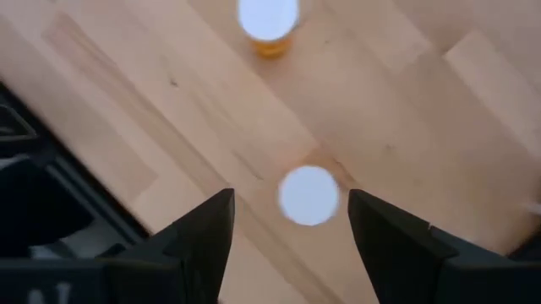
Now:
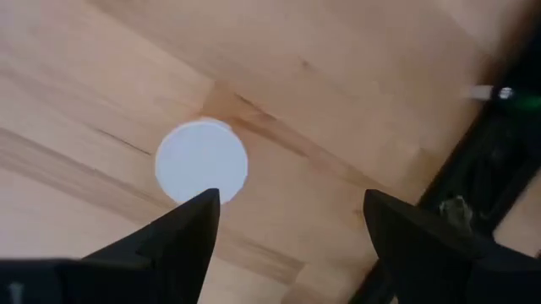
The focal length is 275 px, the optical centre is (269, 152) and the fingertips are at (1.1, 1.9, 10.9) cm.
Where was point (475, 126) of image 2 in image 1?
[535, 235]
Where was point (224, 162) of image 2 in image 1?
[321, 198]
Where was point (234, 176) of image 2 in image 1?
[324, 210]
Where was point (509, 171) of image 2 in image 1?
out of view
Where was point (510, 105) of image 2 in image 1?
out of view
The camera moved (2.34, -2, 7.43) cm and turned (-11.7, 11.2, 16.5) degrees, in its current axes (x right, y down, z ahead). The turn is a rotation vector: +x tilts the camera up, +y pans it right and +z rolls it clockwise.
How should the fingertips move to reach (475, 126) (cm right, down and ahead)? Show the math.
Match in image 1: (535, 235)
Lens distortion: small
Without the rotation = (535, 235) rotated by (11.7, -11.2, -16.5) degrees = (447, 111)
Parallax in x = 447 − 475 = -28 px
Pixels from centre = 447 − 269 = 178 px
Depth = (focal length × move right − pixels from centre × move ahead) ÷ parallax = (275 × 2.34 − 178 × 7.43) ÷ (-28) = (643.5 − 1322.54) ÷ (-28) = -679.04 ÷ (-28) = 24.3 cm
Right of the camera ≈ 18.5 cm
Down from the camera ≈ -2.4 cm
From the fingertips = (right, down, depth) − fingertips = (18.5, -2.4, 24.3) − (1.1, 1.9, 10.9) = (17.4, -4.3, 13.4) cm
Between the fingers? no
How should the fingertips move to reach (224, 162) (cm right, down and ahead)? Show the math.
Match in image 1: (321, 198)
Lens distortion: small
Without the rotation = (321, 198) rotated by (11.7, -11.2, -16.5) degrees = (270, 133)
Parallax in x = 270 − 224 = 46 px
Pixels from centre = 270 − 269 = 1 px
Depth = (focal length × move right − pixels from centre × move ahead) ÷ parallax = (275 × 2.34 − 1 × 7.43) ÷ 46 = (643.5 − 7.43) ÷ 46 = 636.07 ÷ 46 = 13.8 cm
Right of the camera = (x − centre x) × depth ÷ focal length = (224 − 269) × 13.8 ÷ 275 = -2.3 cm
Down from the camera = (y − centre y) × depth ÷ focal length = (162 − 152) × 13.8 ÷ 275 = 0.5 cm
From the fingertips = (right, down, depth) − fingertips = (-2.3, 0.5, 13.8) − (1.1, 1.9, 10.9) = (-3.4, -1.4, 2.9) cm
Between the fingers? no
